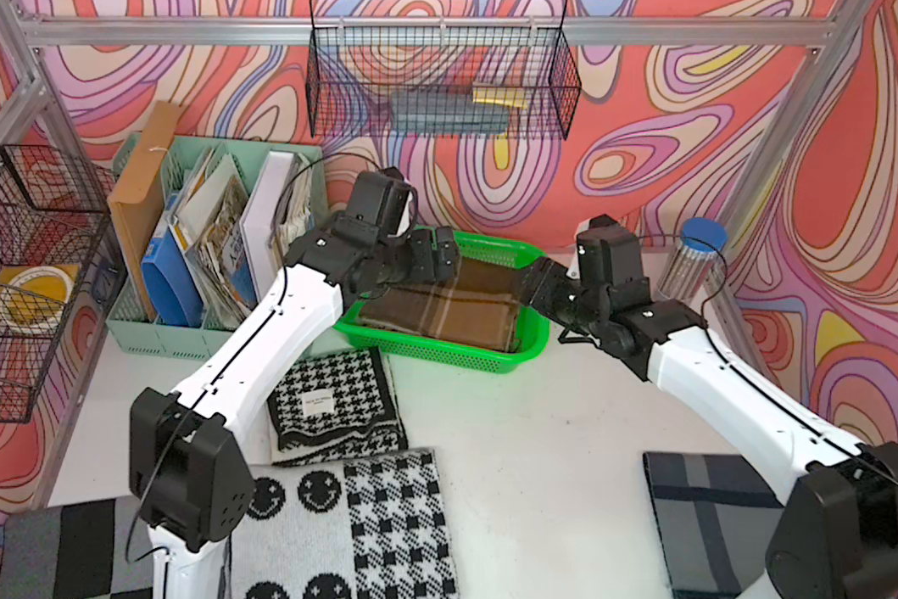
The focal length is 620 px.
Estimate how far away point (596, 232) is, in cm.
70.6
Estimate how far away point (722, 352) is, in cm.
57.2
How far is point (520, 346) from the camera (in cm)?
106.7
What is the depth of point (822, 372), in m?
0.960
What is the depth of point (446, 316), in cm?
107.2
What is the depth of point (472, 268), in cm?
112.6
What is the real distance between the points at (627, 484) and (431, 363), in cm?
35.2
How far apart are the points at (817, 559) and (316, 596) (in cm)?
55.3
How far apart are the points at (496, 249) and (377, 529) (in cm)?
54.0
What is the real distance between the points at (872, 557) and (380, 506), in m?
0.550
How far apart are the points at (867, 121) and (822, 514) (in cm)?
67.2
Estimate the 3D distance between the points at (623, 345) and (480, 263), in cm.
52.8
